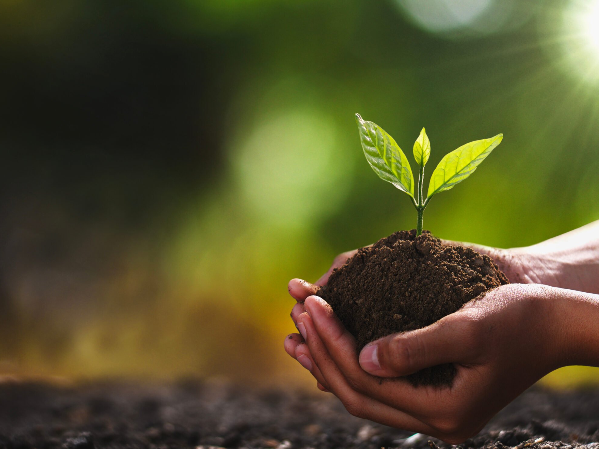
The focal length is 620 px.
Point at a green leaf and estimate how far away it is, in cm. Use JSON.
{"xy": [385, 156], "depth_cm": 35.3}
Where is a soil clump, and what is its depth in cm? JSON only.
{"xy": [408, 290], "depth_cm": 33.0}
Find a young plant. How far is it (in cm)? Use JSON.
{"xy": [421, 150], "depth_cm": 36.0}
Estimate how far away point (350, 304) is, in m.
0.343
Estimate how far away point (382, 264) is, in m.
0.345
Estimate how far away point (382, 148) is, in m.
0.353
